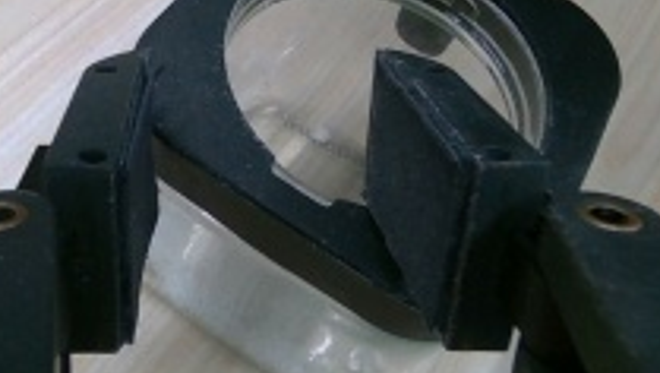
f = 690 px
**Question:** Say the depth of the black square collar at (210,48). I need it in centimetres. No need to be exact. Tell me briefly.
**Answer:** Depth: 10 centimeters.

**Question:** Ranking the spot at (83,191) and the spot at (121,42) by distance from the camera, which comes out farther? Answer in a sentence.
**Answer:** It's the spot at (121,42).

**Question:** How much depth separates the spot at (598,226) from the spot at (225,36), in centimetres? No need to be exact. Tell me briefly.
**Answer:** Looks like 3 centimeters.

**Question:** how far is the black square collar at (210,48) from the spot at (83,191) in real life
I need it in centimetres. No need to be exact. Tell me briefly.
**Answer:** About 4 centimeters, straight-line.

**Question:** Where along the depth axis is the spot at (203,355), counting from the camera, in centimetres? No need to be exact. Answer in a sentence.
**Answer:** The depth is 17 centimeters.

**Question:** Compare the spot at (560,207) with the spot at (320,131): which one is closer to the camera? Answer in a sentence.
**Answer:** Pretty sure it's the spot at (560,207).

